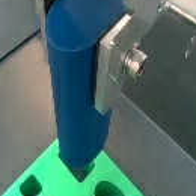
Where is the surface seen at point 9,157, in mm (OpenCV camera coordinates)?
(-157, 79, 399)

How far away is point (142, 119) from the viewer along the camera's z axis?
0.463 meters

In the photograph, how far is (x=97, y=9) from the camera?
0.128 m

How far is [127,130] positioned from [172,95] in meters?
0.091

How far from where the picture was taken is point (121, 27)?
0.378 feet

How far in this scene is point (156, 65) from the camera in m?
0.419

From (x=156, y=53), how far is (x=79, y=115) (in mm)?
294

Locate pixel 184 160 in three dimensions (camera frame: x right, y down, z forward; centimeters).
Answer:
(15.0, 8.3, 42.6)

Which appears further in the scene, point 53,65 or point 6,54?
point 6,54

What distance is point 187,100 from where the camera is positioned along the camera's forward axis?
0.400 meters

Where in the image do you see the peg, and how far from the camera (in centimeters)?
(79, 72), 12.2 centimeters

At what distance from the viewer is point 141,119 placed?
0.462m

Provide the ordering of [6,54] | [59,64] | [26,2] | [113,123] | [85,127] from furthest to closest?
[26,2]
[6,54]
[113,123]
[85,127]
[59,64]

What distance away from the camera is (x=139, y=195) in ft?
1.099

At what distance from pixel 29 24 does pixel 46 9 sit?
46.0 cm

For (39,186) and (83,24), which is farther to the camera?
(39,186)

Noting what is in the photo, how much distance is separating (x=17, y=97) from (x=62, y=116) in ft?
1.141

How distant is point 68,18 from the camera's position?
12.5 centimetres
